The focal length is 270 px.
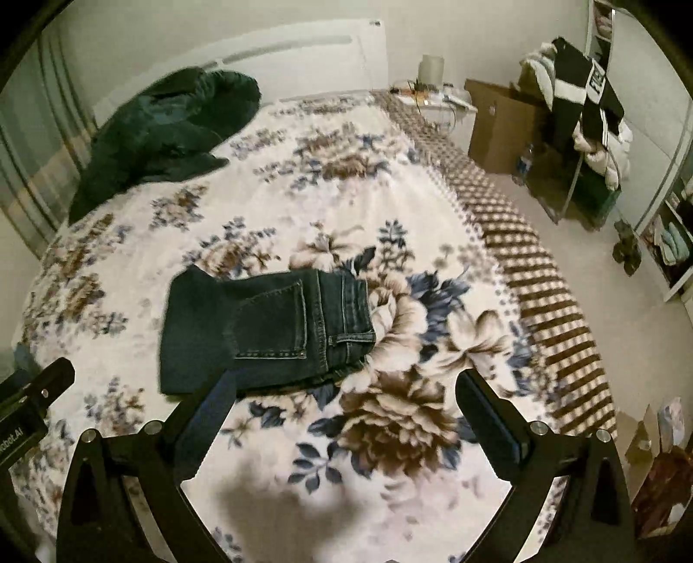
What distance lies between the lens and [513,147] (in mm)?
1172

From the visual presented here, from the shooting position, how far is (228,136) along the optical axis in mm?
764

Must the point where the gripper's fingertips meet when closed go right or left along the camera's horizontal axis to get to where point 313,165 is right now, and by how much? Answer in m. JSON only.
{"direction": "left", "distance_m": 0.070}

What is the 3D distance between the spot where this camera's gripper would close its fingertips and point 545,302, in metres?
0.338

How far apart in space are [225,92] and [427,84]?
1.038m

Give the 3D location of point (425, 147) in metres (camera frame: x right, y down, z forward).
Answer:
(0.201, -0.365, 0.568)

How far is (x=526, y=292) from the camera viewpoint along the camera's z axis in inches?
12.42

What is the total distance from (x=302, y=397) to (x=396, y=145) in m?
0.597

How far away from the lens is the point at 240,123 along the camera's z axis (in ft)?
2.690

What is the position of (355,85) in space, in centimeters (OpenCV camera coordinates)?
(5.4, -106.1, 104.4)

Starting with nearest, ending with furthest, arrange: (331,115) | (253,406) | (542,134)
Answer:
(253,406) < (331,115) < (542,134)

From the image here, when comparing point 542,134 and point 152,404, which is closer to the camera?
point 152,404

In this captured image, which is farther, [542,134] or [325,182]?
[542,134]

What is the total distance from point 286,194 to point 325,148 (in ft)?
0.677

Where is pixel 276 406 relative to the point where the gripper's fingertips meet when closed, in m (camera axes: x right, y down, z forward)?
(-0.072, 0.080, 0.127)

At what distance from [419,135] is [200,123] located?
2.487 ft

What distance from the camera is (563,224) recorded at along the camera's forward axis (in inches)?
44.66

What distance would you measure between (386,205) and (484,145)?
4.473 feet

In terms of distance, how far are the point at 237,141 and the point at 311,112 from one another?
0.297m

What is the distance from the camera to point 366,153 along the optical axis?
0.553 meters

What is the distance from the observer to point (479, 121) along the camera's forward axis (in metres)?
1.204

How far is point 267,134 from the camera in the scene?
2.241ft

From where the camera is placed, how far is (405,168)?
19.73 inches

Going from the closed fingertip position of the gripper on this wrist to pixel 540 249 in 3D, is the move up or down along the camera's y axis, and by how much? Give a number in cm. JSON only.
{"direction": "up", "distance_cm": 11.3}

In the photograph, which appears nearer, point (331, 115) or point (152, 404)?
point (152, 404)

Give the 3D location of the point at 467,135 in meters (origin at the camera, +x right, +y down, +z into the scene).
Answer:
(0.665, -0.859, 1.136)

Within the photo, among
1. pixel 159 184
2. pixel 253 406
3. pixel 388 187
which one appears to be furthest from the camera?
pixel 159 184
